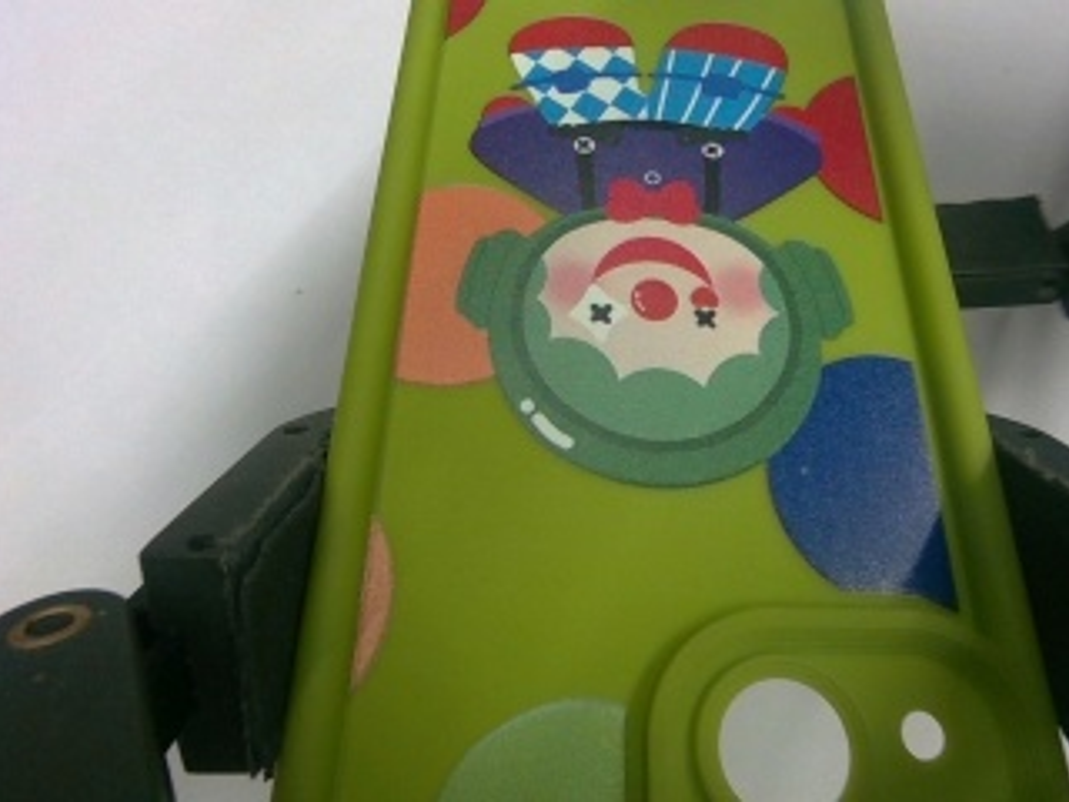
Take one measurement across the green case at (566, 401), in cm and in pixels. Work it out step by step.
Actual size ~ 7.1 cm
Edge pixels: (342, 401), (977, 401)
Apparent size = 977 - 342 = 635 px
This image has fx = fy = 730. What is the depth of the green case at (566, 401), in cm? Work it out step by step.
Distance = focal length * actual size / apparent size = 730 * 7.1 / 635 = 8.2 cm
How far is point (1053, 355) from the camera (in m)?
0.190
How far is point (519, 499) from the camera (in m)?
0.077
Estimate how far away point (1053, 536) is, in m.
0.073
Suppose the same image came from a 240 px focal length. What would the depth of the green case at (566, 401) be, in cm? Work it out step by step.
Distance = focal length * actual size / apparent size = 240 * 7.1 / 635 = 2.7 cm
